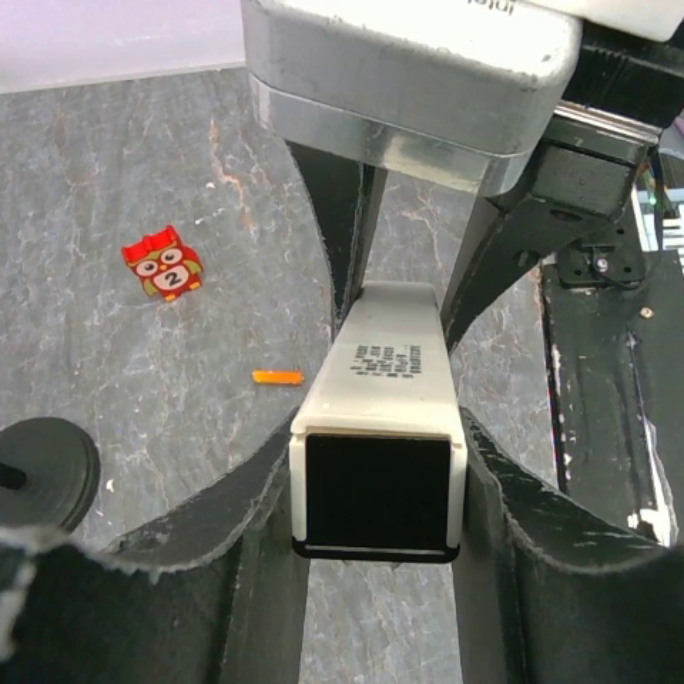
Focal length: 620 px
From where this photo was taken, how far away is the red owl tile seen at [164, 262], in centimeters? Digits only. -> 53.1
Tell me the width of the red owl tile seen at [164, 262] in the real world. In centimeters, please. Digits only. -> 5.2
